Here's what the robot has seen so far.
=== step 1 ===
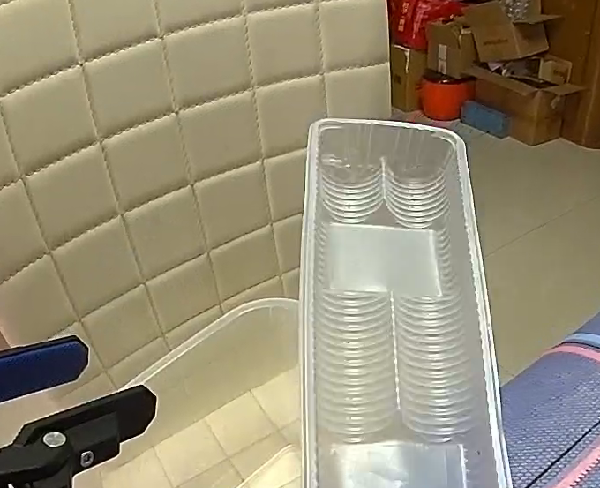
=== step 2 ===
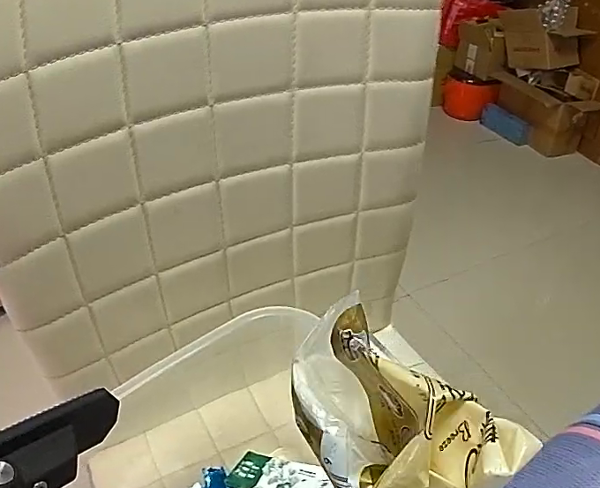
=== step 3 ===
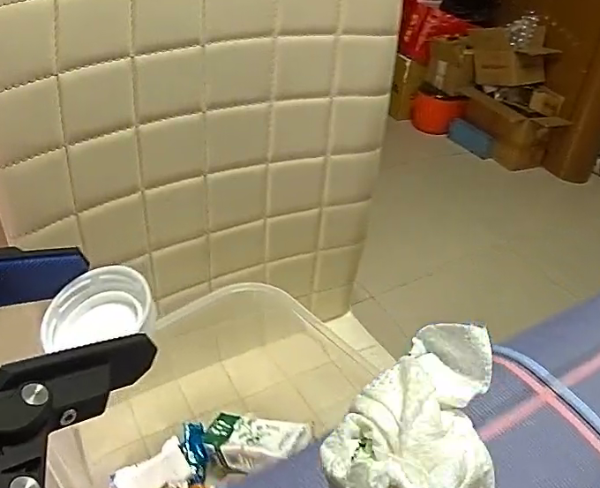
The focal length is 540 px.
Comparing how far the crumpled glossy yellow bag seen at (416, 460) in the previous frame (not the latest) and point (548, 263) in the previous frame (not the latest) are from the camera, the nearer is the crumpled glossy yellow bag seen at (416, 460) in the previous frame (not the latest).
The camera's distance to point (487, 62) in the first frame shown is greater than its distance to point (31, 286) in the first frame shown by 165 centimeters.
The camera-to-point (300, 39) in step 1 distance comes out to 43 centimeters.
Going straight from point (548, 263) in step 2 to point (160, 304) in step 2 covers 131 centimeters.
